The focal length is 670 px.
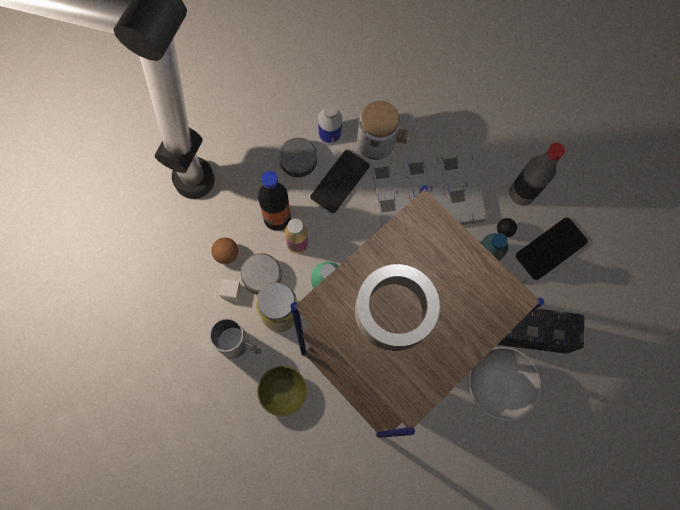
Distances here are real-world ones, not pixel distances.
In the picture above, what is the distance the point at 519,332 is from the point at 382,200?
40.4 centimetres

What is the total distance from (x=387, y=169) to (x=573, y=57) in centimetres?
54.7

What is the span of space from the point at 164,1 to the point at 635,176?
3.686ft

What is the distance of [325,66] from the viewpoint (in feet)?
5.162

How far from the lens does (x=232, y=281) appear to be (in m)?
1.392

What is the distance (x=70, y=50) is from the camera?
1567 mm

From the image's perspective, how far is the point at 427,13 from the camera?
1.620 m

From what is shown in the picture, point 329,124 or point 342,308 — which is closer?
point 342,308

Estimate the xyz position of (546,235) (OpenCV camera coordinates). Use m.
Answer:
(0.453, -0.044, 1.467)

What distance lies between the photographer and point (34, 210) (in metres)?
1.459

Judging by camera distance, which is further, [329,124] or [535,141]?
[535,141]

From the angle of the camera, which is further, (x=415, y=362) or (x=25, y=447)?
(x=25, y=447)

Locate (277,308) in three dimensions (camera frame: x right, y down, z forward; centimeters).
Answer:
(-12.0, 10.2, 127.9)

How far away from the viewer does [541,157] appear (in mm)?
1329

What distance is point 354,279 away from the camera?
0.918m

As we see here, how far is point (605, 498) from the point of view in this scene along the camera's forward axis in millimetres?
1330

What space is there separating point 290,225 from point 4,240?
0.633 m
